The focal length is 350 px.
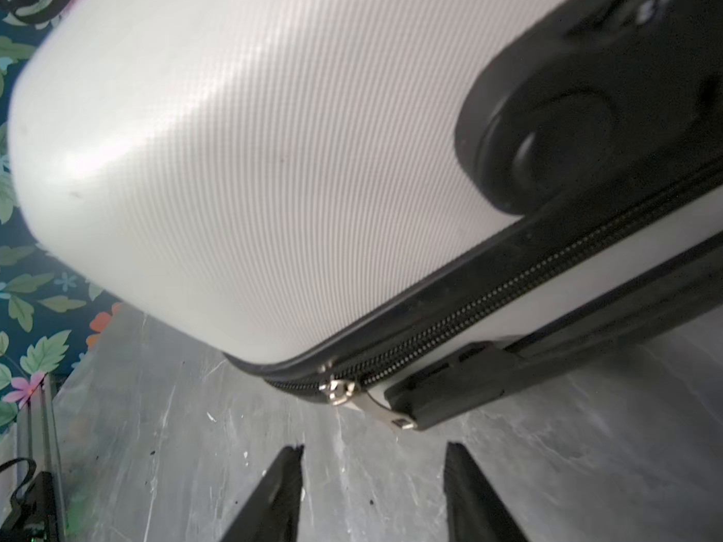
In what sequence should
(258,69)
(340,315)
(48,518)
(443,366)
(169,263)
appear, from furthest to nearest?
(48,518)
(443,366)
(340,315)
(169,263)
(258,69)

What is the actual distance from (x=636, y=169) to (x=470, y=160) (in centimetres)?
4.6

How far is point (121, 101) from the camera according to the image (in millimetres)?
70

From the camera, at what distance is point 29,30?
0.488 m

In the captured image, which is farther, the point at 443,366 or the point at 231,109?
the point at 443,366

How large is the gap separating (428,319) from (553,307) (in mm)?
48

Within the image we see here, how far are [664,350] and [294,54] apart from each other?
0.201 m

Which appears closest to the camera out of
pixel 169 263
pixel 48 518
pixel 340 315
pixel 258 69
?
pixel 258 69

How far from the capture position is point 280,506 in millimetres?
77

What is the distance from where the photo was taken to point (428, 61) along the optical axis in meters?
0.064

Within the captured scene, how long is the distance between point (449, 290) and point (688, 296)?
0.266 feet

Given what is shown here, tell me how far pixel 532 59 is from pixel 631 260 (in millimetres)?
80

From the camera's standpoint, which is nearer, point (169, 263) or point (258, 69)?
point (258, 69)

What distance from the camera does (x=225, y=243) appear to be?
83 mm

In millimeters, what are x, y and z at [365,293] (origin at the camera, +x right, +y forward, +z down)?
(2, 101, 6)

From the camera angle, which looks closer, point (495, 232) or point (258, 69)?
point (258, 69)

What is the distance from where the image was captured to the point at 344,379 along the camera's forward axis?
12.0cm

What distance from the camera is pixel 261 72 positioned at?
0.061 meters

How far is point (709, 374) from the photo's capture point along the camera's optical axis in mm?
150

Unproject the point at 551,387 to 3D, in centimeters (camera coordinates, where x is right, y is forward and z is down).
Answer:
(10.1, 18.2, 5.8)

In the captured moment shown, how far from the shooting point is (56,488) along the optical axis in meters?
0.415

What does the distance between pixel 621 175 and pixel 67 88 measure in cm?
12.8

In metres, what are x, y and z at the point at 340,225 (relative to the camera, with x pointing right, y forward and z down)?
(-0.005, 0.084, -0.010)
